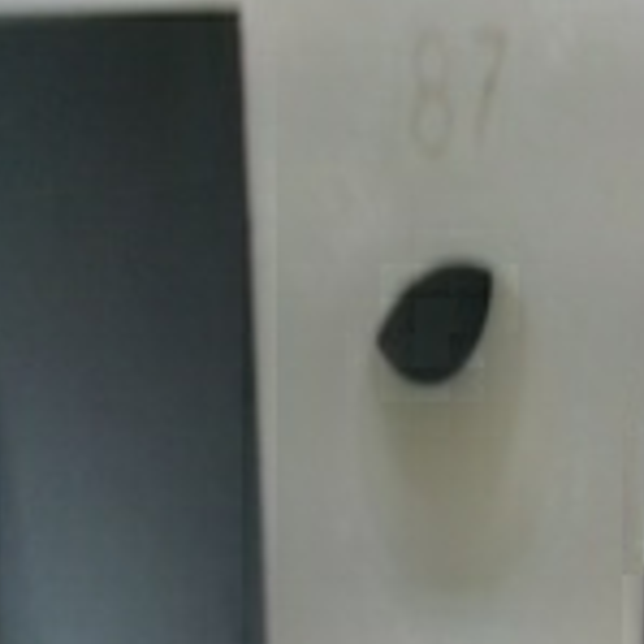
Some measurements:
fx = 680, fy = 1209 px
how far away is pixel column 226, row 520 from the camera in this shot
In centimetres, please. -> 17.9 cm
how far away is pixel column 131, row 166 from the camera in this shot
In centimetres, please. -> 16.6 cm
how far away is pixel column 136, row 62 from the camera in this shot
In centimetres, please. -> 16.3 cm
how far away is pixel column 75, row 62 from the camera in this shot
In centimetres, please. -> 16.4 cm
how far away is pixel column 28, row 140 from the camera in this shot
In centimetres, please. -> 16.7 cm
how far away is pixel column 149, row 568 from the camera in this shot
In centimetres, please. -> 18.2 cm
